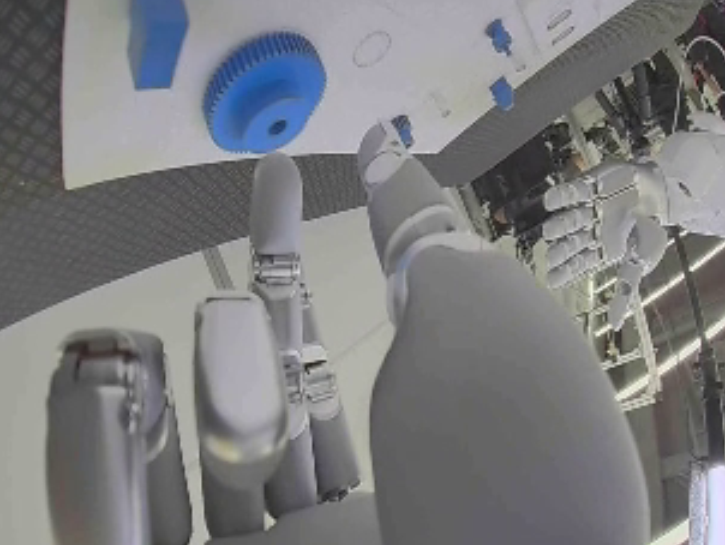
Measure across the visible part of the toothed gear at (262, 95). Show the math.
True size: about 5.5 cm
Edge pixels: (216, 142), (311, 47)
Size in pixels = sqrt((311 - 216)^2 + (142 - 47)^2) = 134 px
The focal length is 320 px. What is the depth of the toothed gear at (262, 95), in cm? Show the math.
Distance from the camera = focal length * true size / size in pixels = 320 * 5.5 / 134 = 13.1 cm
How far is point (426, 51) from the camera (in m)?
0.183
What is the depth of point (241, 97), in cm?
11.9
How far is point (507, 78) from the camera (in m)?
0.282
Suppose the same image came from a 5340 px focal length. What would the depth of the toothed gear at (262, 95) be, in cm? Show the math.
Distance from the camera = focal length * true size / size in pixels = 5340 * 5.5 / 134 = 219.2 cm
